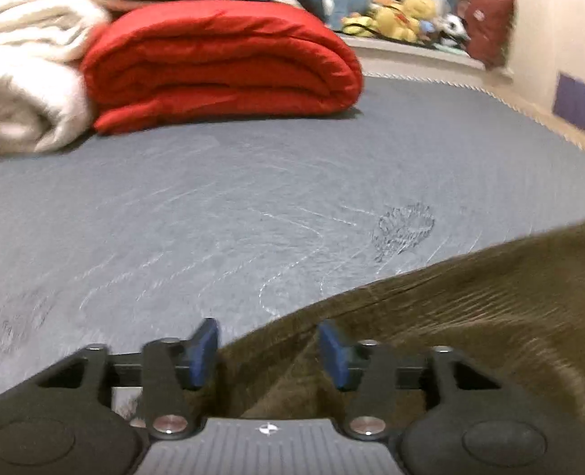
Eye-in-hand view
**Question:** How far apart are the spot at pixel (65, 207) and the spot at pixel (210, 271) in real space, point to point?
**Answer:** Approximately 25.5 centimeters.

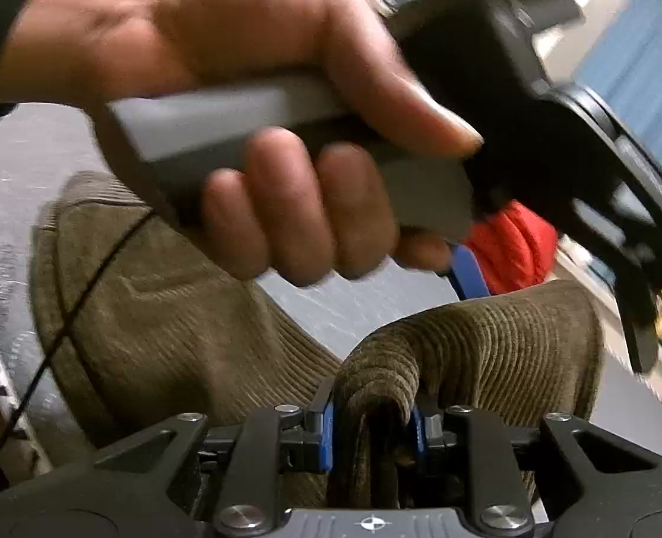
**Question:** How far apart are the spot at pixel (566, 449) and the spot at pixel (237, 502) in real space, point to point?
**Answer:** Approximately 6.1 centimeters.

